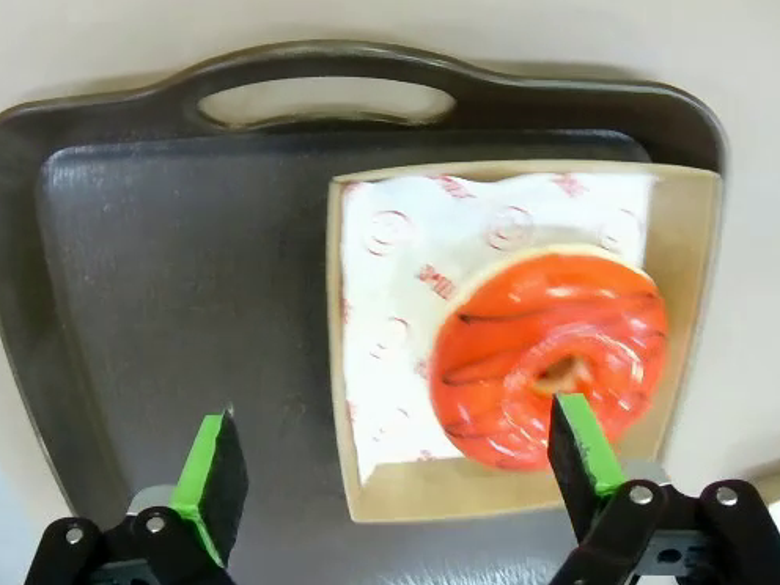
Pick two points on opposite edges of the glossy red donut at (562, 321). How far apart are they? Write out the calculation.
Physical span ≈ 9.0 cm
Edge pixels: (432, 399), (664, 314)
Apparent span = √((664 - 432)² + (399 - 314)²) = 247 px
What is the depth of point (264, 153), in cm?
20.3
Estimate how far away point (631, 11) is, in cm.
19.7
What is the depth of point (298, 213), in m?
0.211
